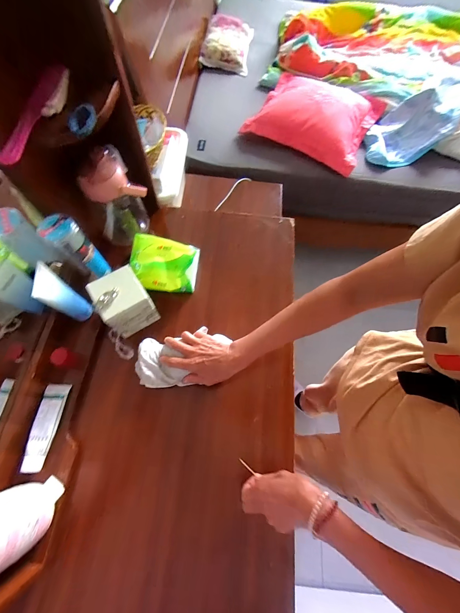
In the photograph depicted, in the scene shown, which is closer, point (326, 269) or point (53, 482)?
point (53, 482)

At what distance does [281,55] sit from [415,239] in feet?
5.10

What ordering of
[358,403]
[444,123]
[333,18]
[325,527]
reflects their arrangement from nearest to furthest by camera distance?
1. [325,527]
2. [358,403]
3. [444,123]
4. [333,18]

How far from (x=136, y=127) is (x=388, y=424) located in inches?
24.93

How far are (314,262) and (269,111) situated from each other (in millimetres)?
770

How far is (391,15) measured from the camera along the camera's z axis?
152.9 cm

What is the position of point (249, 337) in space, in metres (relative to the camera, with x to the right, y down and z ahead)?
(0.032, 0.052, 0.424)

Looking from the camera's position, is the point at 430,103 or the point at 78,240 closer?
the point at 78,240

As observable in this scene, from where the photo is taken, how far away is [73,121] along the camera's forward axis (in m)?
0.35

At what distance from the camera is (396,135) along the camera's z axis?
42.51 inches

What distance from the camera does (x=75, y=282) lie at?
514mm

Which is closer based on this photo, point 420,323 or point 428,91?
point 420,323

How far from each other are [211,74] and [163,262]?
1.30m

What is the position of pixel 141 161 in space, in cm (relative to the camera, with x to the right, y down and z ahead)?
(-18.5, -30.3, 52.6)

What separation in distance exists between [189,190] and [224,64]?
856 millimetres

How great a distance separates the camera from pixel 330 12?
1438 millimetres

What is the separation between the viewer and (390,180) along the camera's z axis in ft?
3.42

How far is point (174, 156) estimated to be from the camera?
0.81 m

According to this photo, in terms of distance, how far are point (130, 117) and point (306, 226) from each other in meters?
1.00

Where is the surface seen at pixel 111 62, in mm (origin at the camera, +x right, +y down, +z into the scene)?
(-175, -361, 373)

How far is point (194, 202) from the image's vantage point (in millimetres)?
986

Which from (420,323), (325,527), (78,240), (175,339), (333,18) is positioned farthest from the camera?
(333,18)

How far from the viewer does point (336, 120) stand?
3.382 feet
